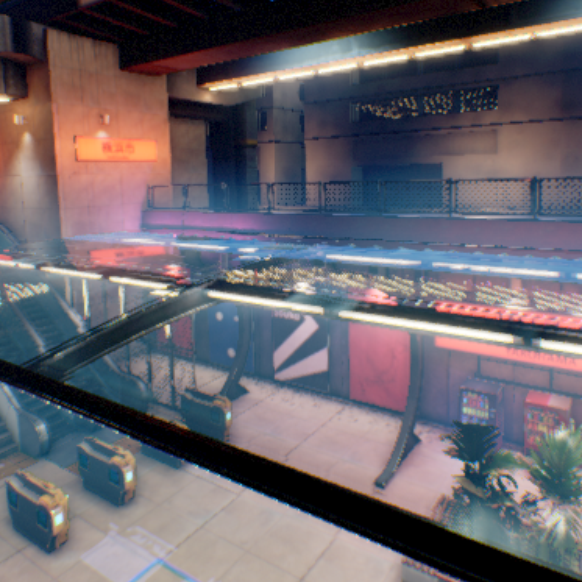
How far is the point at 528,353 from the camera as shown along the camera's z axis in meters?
15.4

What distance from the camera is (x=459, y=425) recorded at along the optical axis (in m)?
11.4

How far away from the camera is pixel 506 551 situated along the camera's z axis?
9.58ft

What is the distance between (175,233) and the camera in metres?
16.6

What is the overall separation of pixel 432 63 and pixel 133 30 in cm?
2396

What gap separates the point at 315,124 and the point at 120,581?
3622cm

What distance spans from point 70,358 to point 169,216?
18152 mm

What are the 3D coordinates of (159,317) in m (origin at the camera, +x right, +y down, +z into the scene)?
(-1.89, 0.33, 7.24)

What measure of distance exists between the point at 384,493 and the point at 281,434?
14.2 feet

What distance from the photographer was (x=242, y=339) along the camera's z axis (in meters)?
20.3

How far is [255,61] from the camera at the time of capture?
80.1 ft

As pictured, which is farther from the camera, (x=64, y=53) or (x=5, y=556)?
(x=64, y=53)

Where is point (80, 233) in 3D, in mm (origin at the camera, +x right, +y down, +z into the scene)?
(-9417, -2681, 21954)

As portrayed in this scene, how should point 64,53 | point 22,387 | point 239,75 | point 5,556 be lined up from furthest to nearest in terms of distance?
point 239,75, point 64,53, point 5,556, point 22,387

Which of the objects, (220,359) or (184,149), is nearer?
(220,359)

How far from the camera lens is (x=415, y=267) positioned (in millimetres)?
9915

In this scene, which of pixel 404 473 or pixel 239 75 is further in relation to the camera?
pixel 239 75

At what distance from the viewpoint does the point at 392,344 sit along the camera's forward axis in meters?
18.1

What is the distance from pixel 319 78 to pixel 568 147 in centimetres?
1961

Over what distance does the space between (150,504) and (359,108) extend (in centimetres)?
3416

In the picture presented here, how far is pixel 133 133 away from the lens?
77.0 feet

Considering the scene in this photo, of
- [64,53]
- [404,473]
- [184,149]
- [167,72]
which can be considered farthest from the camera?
[184,149]

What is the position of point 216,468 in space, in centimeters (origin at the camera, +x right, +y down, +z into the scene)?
(-55, 127, 385)
